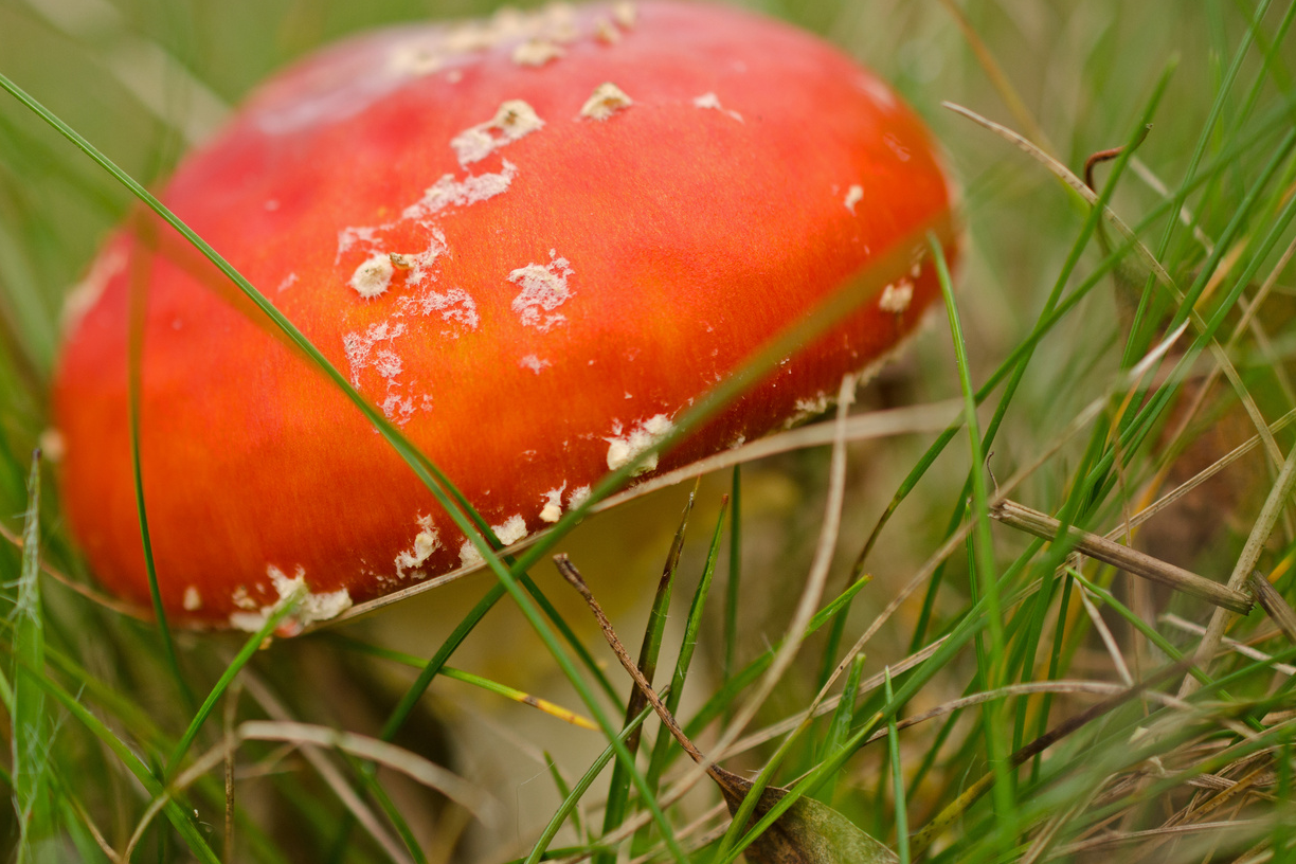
Would you mind estimating how wide the brown dried stem at (1119,555) is, in centimeters?
Roughly 0.2 cm
how long the red mushroom cap at (481,287) is, in centimeters?
Roughly 9.9 cm
Find the depth of the brown dried stem at (1119,555). Answer in centimeters.
Roughly 11.8 cm
depth from camera for the red mushroom cap at (481,287)
Answer in centimeters.
Roughly 12.0 cm
Actual length of the brown dried stem at (1119,555), please. Answer in centimeters.
Roughly 2.8 cm
